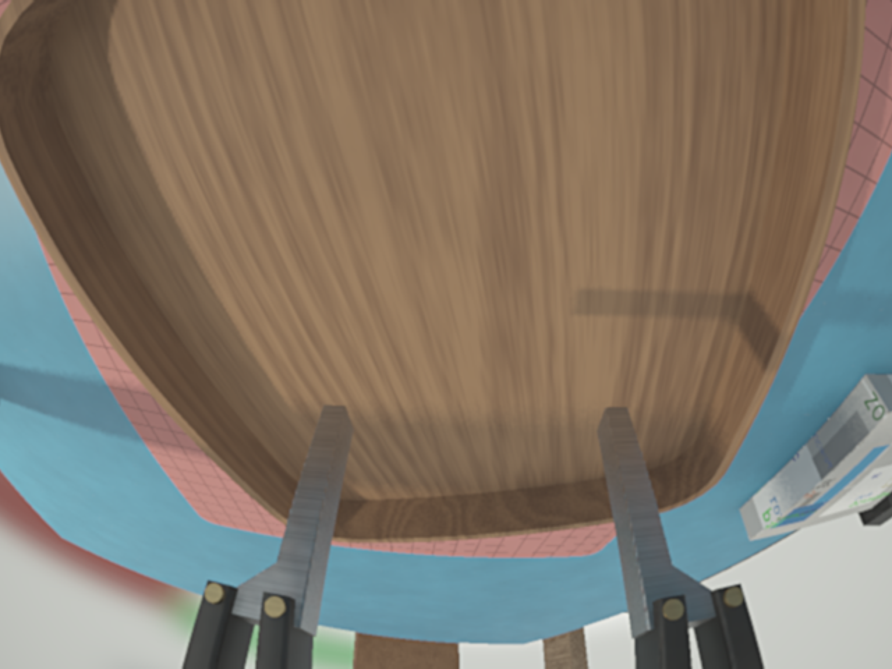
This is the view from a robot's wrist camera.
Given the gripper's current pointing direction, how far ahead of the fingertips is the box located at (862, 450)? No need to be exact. 3 cm
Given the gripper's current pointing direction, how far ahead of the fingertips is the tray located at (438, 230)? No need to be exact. 5 cm
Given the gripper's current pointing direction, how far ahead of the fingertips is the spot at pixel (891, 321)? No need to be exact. 6 cm
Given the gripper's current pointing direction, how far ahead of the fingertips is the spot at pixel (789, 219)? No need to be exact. 4 cm
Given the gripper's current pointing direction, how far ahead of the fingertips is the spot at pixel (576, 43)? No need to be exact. 5 cm
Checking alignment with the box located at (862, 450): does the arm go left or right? right
